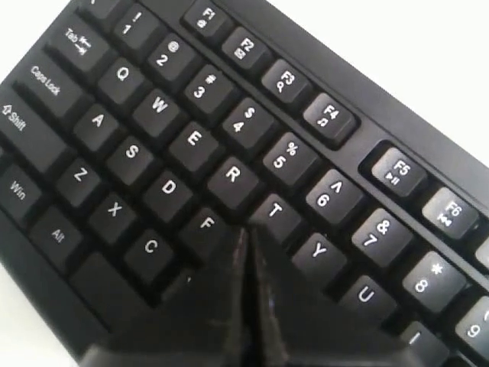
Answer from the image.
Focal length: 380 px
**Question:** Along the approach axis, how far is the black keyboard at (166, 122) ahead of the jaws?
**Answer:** 3.3 cm.

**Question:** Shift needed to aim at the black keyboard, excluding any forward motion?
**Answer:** Left by 2.9 cm / up by 4.1 cm.

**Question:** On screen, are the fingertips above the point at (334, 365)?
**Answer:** Yes.

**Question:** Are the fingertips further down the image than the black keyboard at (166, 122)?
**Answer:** Yes.

